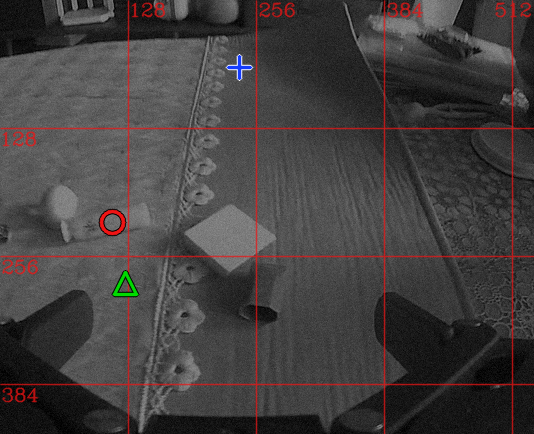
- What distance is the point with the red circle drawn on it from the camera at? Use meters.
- approximately 0.269 metres
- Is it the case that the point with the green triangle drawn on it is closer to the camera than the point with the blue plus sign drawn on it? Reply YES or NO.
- YES
